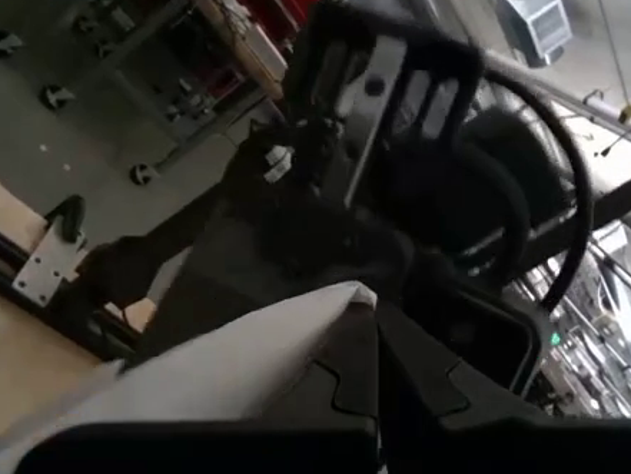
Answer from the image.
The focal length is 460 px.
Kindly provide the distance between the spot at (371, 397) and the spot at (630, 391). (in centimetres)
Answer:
550.0 cm.
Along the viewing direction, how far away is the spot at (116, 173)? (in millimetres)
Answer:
2507 mm.
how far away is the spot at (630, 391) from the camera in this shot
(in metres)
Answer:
4.368 m.
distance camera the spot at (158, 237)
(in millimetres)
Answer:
617 mm.
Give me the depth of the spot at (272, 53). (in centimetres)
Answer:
253.8 cm.
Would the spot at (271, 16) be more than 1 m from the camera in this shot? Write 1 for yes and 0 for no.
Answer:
1
